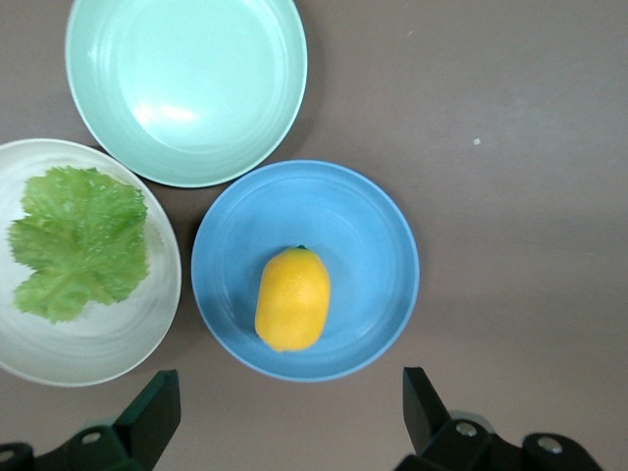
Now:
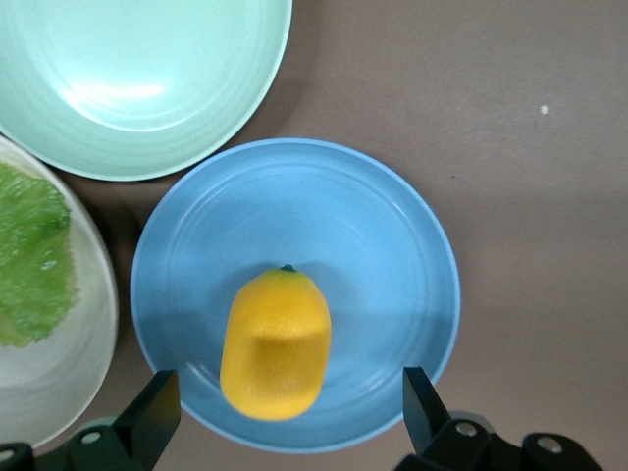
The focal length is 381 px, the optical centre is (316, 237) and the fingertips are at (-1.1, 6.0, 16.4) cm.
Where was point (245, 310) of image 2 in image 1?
[273, 273]
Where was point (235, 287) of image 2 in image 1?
[264, 262]
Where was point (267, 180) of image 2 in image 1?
[287, 187]
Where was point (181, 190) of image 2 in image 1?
[228, 194]
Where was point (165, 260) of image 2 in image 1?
[214, 242]
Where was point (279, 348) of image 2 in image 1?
[296, 298]
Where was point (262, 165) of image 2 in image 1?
[284, 177]
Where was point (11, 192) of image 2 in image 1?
[111, 195]
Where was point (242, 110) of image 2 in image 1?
[272, 140]
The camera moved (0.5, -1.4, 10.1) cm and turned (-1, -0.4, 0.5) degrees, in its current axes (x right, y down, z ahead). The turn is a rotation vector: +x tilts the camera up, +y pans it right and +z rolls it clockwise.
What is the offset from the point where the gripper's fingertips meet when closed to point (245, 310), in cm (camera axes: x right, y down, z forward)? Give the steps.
Match in image 1: (273, 273)
Lens distortion: small
Corrected for the turn = (273, 273) rotated by (1, 0.4, -0.5) degrees = (276, 267)
Parallax in y = 267 - 310 = -43 px
Pixels from centre = 267 - 237 = 30 px
Depth = (focal length · move down - pixels from centre · move ahead) / parallax = (381 · (-1.4) - 30 · 10.1) / (-43) = (-533.4 - 303) / (-43) = -836.4 / (-43) = 19.5 cm
Right of the camera = (x - centre x) · depth / focal length = (245 - 316) · 19.5 / 381 = -3.6 cm
Down from the camera = (y - centre y) · depth / focal length = (310 - 237) · 19.5 / 381 = 3.7 cm
Offset = (right, down, depth) - fingertips = (-3.6, 3.7, 19.5) - (-1.1, 6.0, 16.4) = (-2.5, -2.3, 3.1) cm
Is that point where the fingertips would close? no
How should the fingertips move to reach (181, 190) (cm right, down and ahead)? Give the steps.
Match in image 1: (228, 194)
Lens distortion: small
Corrected for the turn = (228, 194) rotated by (1, 0.4, -0.5) degrees = (230, 188)
Parallax in x = 230 - 181 = 49 px
Pixels from centre = 230 - 316 = -86 px
Depth = (focal length · move right - pixels from centre · move ahead) / parallax = (381 · 0.5 - (-86) · 10.1) / 49 = (190.5 - (-868.6)) / 49 = 1059.1 / 49 = 21.6 cm
Right of the camera = (x - centre x) · depth / focal length = (181 - 316) · 21.6 / 381 = -7.7 cm
Down from the camera = (y - centre y) · depth / focal length = (190 - 237) · 21.6 / 381 = -2.7 cm
Offset = (right, down, depth) - fingertips = (-7.7, -2.7, 21.6) - (-1.1, 6.0, 16.4) = (-6.6, -8.7, 5.2) cm
Is that point where the fingertips would close? no
